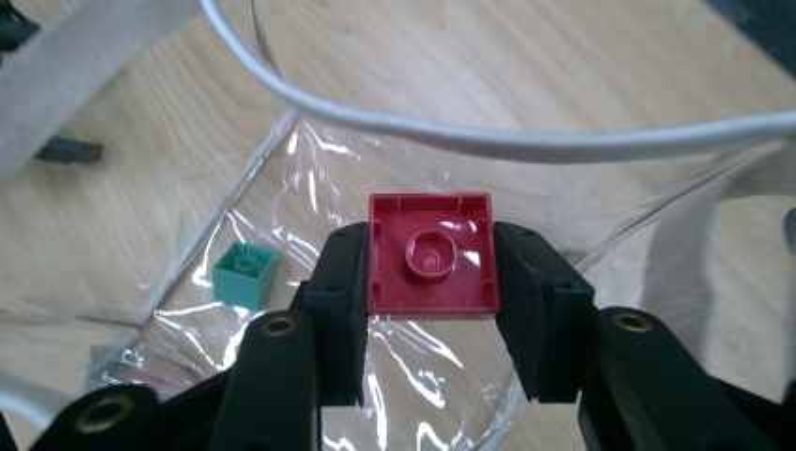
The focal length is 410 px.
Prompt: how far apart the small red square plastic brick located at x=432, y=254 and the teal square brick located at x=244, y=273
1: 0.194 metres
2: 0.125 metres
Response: 1

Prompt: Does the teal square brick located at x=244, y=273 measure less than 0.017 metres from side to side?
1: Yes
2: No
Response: 2

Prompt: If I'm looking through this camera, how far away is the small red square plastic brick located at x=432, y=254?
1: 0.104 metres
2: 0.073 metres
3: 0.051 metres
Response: 1

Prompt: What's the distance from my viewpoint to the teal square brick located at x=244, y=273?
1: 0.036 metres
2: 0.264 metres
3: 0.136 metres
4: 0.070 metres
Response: 2

